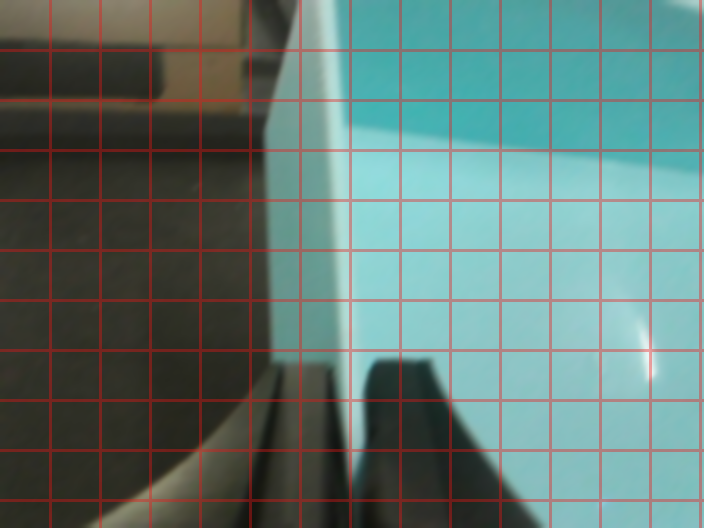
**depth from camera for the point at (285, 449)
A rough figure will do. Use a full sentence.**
The distance from the camera to the point at (285, 449) is 83 mm.

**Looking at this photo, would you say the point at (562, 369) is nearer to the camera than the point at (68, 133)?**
Yep.

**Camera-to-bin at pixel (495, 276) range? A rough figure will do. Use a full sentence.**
The bin at pixel (495, 276) lies at roughly 240 mm from the camera.

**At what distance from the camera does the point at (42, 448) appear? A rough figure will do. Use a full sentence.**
Looking through the camera, the point at (42, 448) is about 474 mm away.

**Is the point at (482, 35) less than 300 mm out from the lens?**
Yep.

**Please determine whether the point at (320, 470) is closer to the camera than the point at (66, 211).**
Yep.

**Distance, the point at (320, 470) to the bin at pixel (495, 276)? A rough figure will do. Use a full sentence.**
The distance of the point at (320, 470) from the bin at pixel (495, 276) is about 178 mm.

